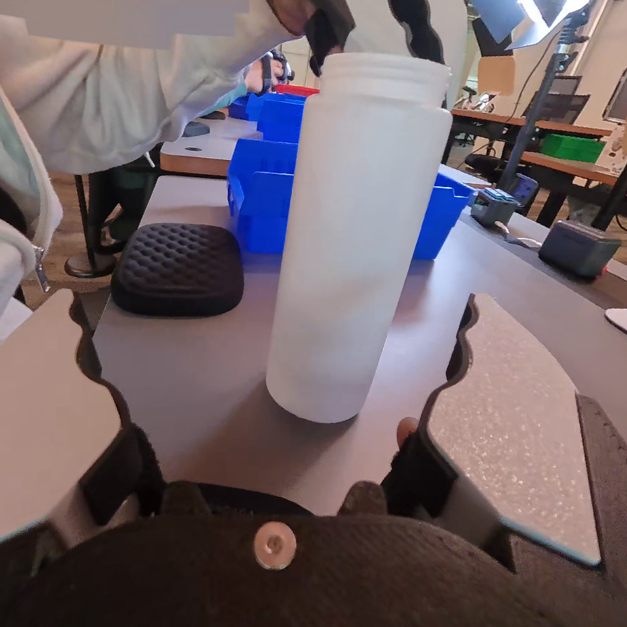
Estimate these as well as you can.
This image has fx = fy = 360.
Question: Which sits closer to the camera, the tall white plastic bottle at (350, 240) or the grey matte tabletop at (216, 379), in this frame?
Answer: the tall white plastic bottle

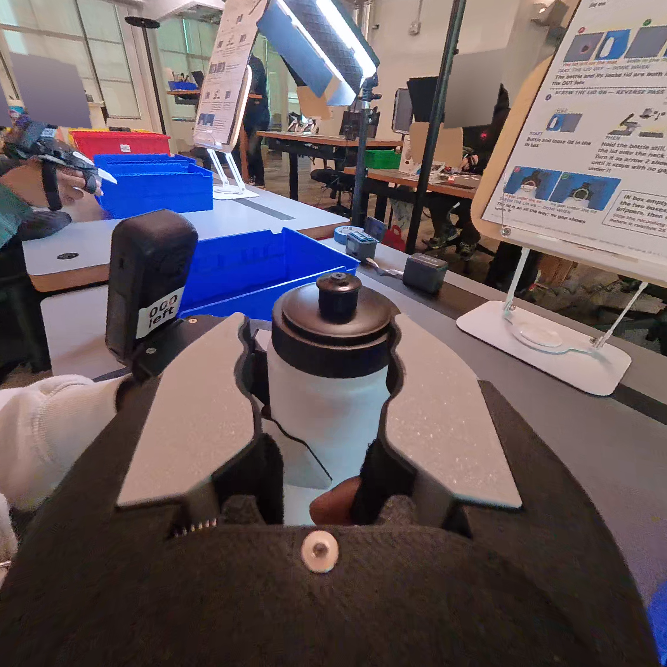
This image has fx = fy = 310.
Question: Which sits closer to the camera, the white sign stand at (544, 346) or the blue bin at (253, 270), in this frame?
Answer: the white sign stand

